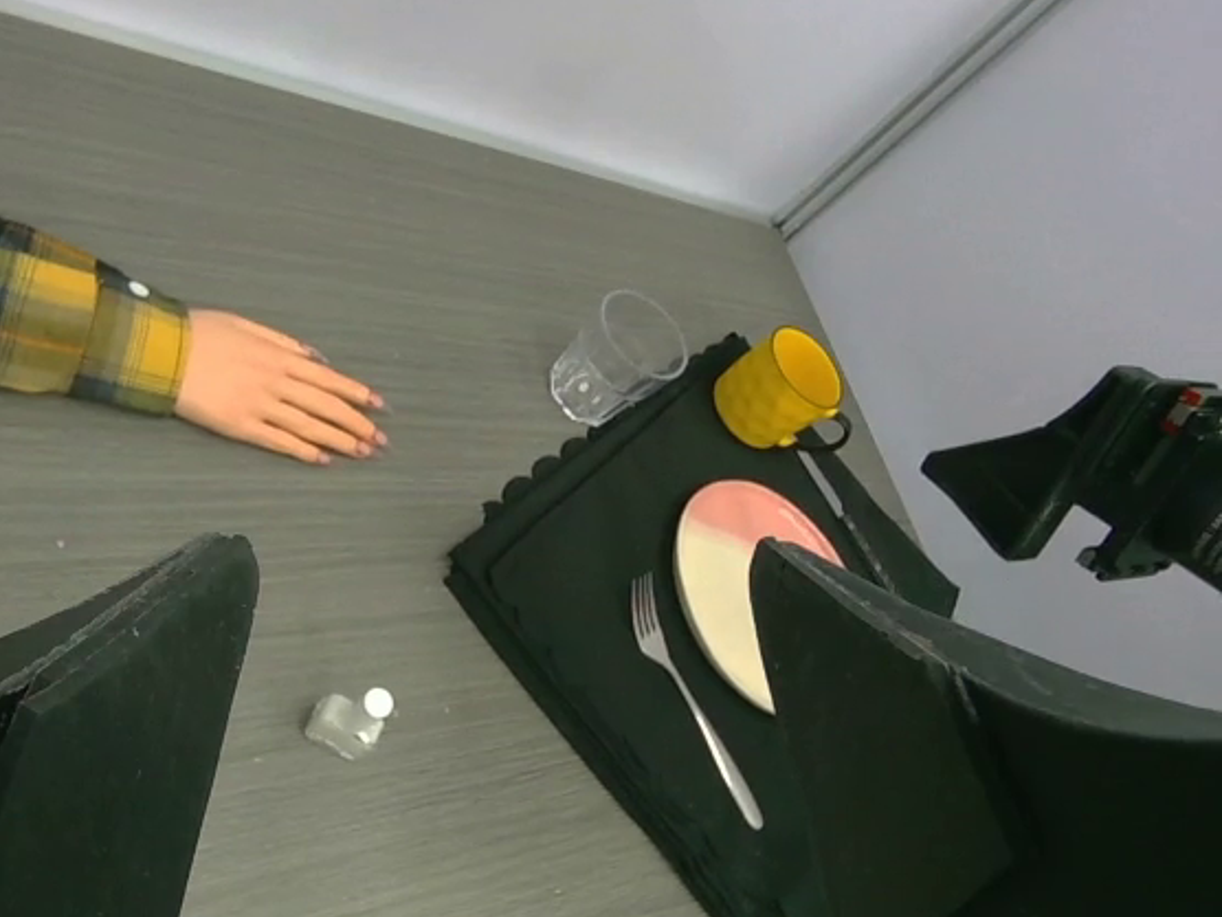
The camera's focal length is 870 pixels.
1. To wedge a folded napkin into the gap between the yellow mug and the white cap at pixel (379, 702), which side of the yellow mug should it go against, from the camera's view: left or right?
left
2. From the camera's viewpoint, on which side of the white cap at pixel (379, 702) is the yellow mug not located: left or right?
left
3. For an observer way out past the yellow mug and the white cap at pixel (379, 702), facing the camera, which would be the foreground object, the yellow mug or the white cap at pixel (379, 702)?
the yellow mug
